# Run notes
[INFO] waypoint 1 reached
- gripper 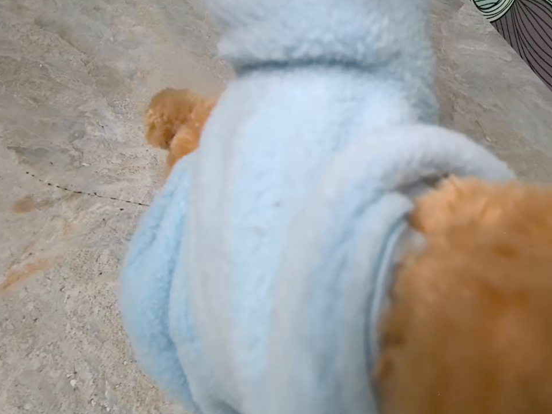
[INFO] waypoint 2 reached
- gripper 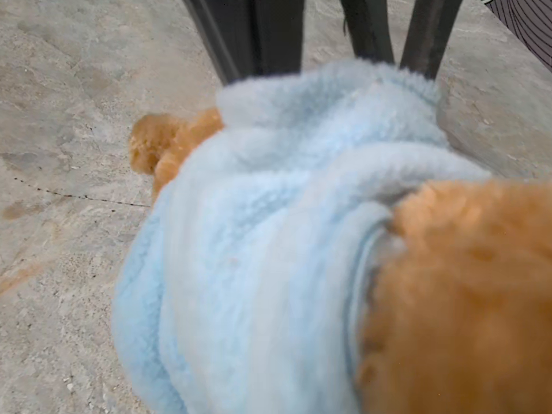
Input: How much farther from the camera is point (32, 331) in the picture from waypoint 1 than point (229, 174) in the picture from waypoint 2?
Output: 15.1 cm.
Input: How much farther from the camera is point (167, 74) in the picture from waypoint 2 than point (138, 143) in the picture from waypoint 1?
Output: 5.0 cm.
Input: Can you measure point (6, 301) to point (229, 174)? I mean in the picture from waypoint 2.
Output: 20.2 cm.
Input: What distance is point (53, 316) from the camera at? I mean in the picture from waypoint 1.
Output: 23.6 cm.
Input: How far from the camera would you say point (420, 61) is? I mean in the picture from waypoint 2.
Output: 9.1 cm.
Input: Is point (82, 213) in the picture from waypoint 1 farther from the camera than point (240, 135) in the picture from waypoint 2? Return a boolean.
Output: True
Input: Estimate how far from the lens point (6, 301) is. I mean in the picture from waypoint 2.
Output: 23.9 cm.
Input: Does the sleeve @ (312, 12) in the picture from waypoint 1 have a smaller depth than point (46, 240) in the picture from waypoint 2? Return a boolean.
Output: True
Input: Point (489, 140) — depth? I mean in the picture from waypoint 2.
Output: 37.2 cm.
